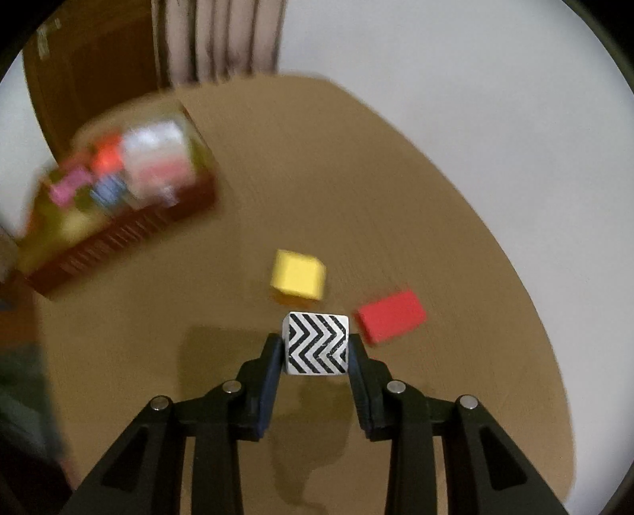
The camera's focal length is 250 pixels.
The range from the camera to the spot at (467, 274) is 0.271 m.
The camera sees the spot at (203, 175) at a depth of 0.226 m.
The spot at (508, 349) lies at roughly 0.230 m from the camera.
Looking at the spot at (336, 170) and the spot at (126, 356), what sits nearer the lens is the spot at (126, 356).
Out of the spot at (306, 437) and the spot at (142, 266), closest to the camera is the spot at (306, 437).
